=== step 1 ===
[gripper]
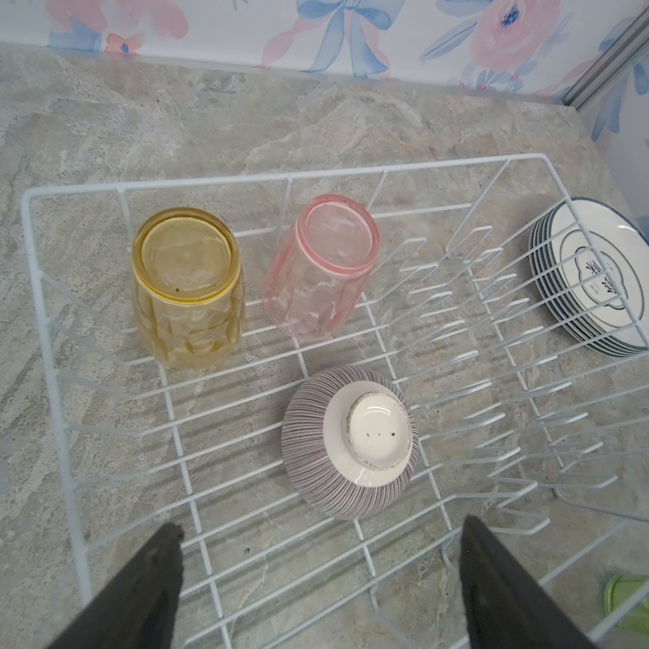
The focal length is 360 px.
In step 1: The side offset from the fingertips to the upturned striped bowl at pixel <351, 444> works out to 3cm to the right.
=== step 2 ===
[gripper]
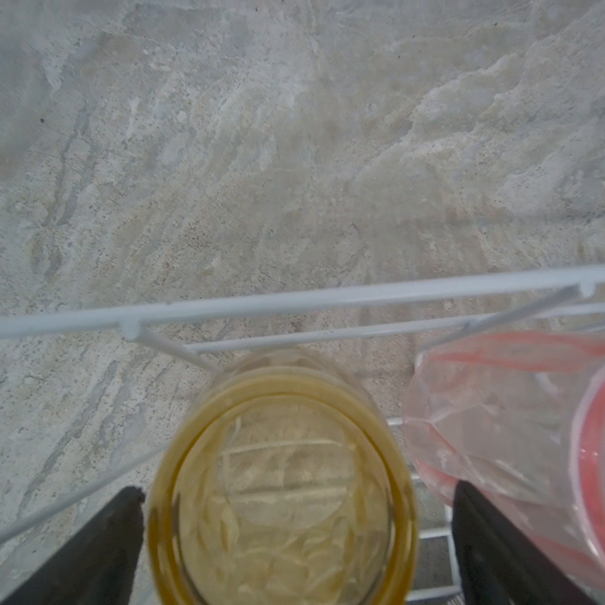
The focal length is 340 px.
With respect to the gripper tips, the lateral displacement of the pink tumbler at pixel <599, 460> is 8cm to the right.
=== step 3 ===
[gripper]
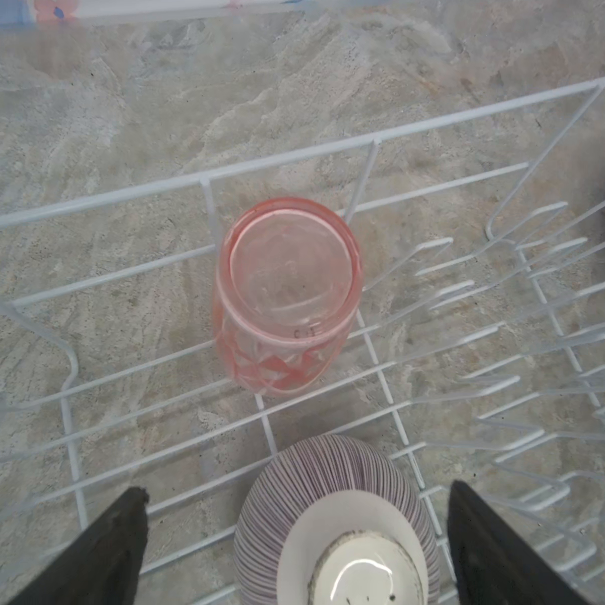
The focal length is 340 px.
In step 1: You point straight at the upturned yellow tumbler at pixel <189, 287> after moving 7cm to the left and 1cm up.
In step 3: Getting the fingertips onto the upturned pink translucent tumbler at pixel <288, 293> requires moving 0cm to the right, 3cm up and 7cm forward.
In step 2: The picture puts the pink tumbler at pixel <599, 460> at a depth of 8cm.
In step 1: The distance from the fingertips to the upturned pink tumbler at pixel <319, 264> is 18cm.
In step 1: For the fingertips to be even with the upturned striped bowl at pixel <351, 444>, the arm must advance 12cm.
